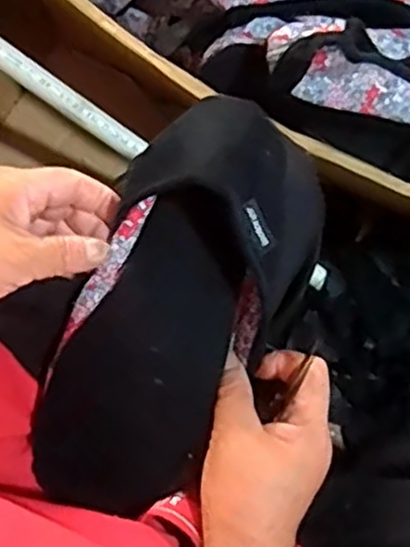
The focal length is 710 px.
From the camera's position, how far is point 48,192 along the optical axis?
0.388m

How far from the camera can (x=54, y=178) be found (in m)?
0.389

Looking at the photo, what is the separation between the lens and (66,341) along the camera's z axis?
0.414 m

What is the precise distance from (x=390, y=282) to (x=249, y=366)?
1.290 feet

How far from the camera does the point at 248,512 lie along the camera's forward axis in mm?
380

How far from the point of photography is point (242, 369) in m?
0.427

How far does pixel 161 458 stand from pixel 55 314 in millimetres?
105

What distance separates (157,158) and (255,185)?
0.185 ft

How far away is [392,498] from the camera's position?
0.505 metres

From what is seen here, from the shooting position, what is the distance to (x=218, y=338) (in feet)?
1.352

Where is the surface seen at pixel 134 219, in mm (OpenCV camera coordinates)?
(-41, -32, 409)

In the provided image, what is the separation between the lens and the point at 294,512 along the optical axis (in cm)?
39.0

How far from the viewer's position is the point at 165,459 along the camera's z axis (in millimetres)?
411

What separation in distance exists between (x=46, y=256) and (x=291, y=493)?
181mm

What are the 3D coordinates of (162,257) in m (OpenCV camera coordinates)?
(-0.025, -0.010, 0.410)

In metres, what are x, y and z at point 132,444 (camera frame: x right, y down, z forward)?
(-0.041, 0.095, 0.407)

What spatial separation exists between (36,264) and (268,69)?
279 mm
